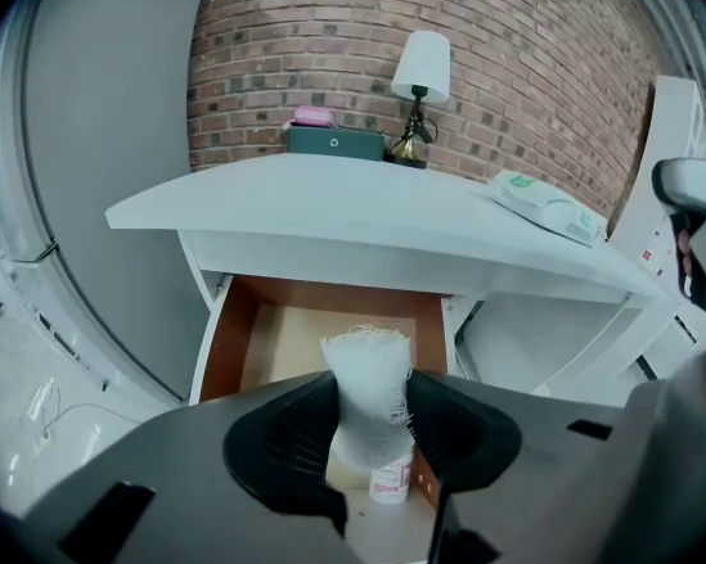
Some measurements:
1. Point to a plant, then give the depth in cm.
I can't spot any plant.
2. Do you have the open drawer in sight?
yes
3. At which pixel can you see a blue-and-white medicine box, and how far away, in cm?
This photo doesn't show any blue-and-white medicine box.
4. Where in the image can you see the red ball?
There isn't a red ball in this view.
